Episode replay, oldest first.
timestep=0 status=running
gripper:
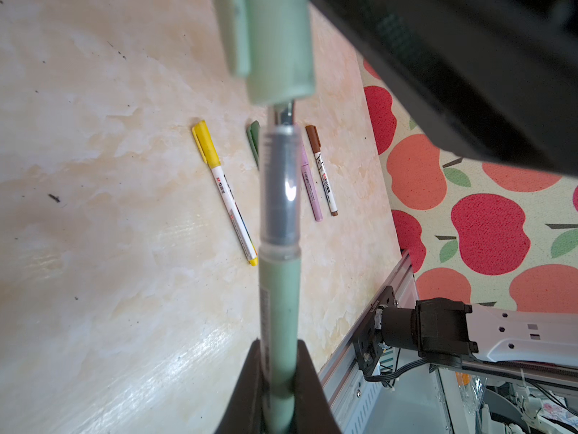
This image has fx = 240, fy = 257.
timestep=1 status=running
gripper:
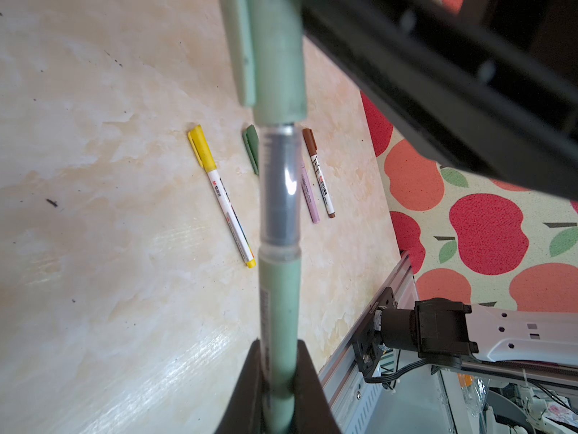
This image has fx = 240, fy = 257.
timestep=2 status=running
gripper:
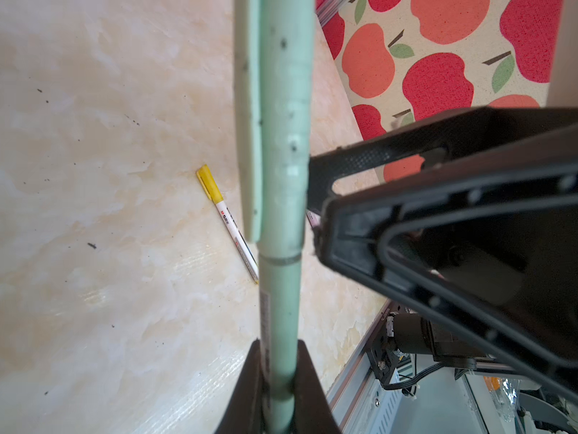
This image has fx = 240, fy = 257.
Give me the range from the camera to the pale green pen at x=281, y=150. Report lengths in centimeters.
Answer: 5.0
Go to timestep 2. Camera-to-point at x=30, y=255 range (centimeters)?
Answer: 15.3
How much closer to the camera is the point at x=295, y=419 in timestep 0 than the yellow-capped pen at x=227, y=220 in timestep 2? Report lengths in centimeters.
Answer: 20.1
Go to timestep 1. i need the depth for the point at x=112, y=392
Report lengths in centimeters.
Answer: 15.4
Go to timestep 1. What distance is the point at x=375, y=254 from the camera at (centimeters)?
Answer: 52.7
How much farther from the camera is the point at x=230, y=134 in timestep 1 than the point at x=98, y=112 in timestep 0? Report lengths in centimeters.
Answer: 10.4
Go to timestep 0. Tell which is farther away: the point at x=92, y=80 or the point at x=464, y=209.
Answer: point at x=464, y=209
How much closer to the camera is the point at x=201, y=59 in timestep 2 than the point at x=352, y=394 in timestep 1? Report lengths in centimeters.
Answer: 5.0
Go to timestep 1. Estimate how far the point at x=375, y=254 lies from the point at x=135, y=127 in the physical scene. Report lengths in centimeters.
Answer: 47.6
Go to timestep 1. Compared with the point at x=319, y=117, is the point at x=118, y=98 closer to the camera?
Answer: yes
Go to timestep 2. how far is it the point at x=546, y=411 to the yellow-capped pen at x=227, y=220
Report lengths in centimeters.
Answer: 147.4
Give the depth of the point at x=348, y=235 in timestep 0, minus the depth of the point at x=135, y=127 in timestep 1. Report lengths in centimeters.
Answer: 25.0
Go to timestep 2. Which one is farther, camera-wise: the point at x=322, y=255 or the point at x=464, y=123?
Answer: point at x=464, y=123
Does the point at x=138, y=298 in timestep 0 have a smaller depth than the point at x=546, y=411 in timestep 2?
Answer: yes
